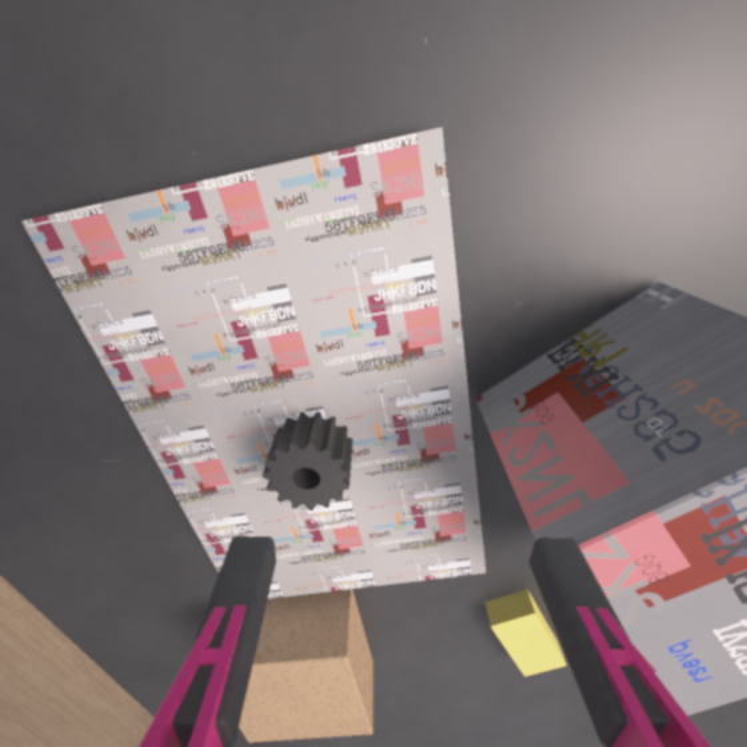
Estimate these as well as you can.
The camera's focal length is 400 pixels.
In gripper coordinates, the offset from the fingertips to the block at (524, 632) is 3 inches to the right, 7 inches down and 3 inches forward.
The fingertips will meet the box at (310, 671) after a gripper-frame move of 2 inches to the left, 6 inches down and 2 inches forward.
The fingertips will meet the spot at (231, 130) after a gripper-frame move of 2 inches to the left, 4 inches up and 4 inches forward.
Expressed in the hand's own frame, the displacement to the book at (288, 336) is 2 inches to the left, 1 inch up and 3 inches forward.
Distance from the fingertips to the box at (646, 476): 3 inches.
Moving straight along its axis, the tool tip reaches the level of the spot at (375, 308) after 3 inches.
